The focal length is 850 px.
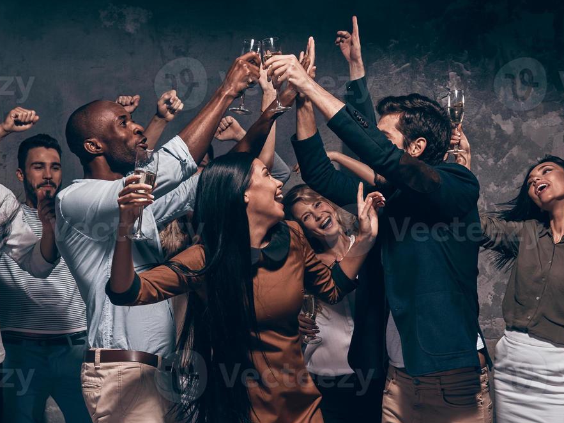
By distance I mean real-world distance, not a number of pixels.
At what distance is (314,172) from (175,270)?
73 cm

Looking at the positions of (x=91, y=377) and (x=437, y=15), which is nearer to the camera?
(x=91, y=377)

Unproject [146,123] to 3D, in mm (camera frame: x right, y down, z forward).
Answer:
(-732, -474, 4550)

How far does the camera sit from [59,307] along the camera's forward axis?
142 inches

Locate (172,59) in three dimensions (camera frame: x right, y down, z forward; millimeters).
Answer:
(-593, -821, 4591)

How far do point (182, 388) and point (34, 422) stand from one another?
1098 millimetres

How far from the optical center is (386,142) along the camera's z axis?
9.22ft

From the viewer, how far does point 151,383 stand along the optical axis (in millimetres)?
2741

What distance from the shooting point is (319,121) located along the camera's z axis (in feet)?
15.5

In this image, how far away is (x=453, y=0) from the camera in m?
4.70

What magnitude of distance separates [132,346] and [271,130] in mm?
1058

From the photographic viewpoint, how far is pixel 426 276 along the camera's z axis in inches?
117

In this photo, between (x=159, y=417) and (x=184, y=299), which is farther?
(x=184, y=299)

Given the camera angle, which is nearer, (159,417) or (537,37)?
(159,417)

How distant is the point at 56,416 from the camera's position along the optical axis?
14.5ft

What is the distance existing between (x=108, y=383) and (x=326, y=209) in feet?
4.22

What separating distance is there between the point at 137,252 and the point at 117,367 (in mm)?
383

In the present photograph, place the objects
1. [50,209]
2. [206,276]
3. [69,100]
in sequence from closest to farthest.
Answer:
[206,276] < [50,209] < [69,100]

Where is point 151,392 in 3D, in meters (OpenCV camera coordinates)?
(-0.43, 0.59, 2.73)

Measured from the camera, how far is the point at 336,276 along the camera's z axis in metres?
2.94

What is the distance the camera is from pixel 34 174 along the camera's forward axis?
382 centimetres

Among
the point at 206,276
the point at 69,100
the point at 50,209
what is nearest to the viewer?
the point at 206,276

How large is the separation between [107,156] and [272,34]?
1.80 meters
